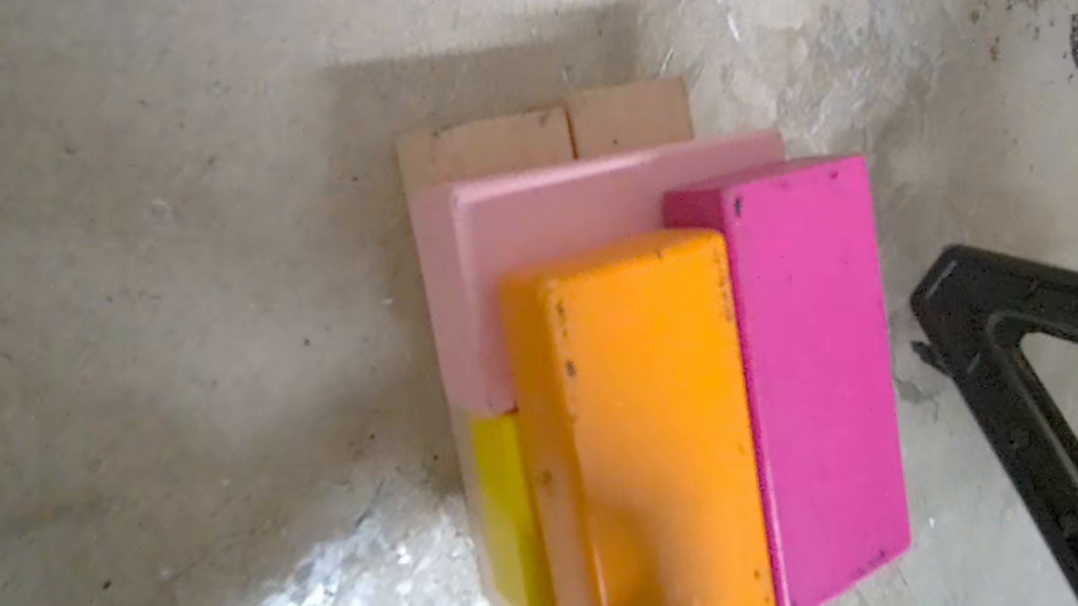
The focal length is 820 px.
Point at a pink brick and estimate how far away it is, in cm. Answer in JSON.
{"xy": [796, 211], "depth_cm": 11.6}
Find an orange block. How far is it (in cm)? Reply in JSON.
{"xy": [634, 419], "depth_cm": 10.2}
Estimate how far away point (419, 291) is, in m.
0.135
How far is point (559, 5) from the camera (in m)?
0.148
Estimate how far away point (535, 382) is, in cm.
10.3
